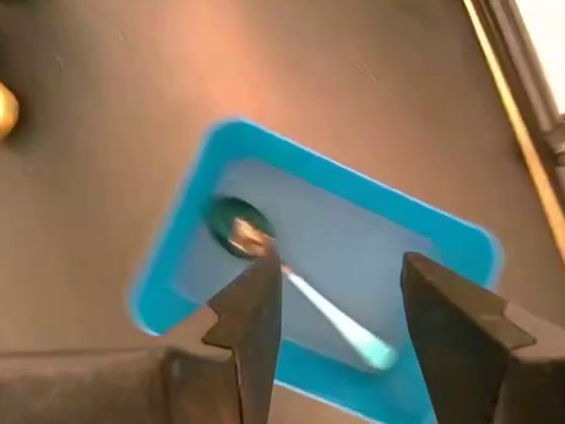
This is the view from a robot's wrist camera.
pixel of the blue-handled spoon: [316, 308]
